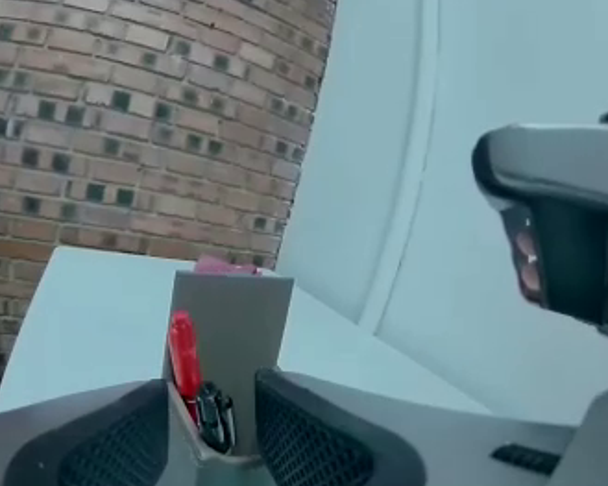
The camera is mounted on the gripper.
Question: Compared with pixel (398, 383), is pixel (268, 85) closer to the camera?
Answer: No

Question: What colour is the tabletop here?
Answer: White

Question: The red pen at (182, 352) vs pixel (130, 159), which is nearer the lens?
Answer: It looks like the red pen at (182, 352) is nearer.

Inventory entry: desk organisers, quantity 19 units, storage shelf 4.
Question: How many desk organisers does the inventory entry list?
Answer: The entry lists 19 units of desk organisers.

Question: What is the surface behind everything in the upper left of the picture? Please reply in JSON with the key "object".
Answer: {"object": "brick wall"}

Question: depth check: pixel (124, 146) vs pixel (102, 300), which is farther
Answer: That's pixel (124, 146).

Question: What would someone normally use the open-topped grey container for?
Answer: Holding pens and stationery

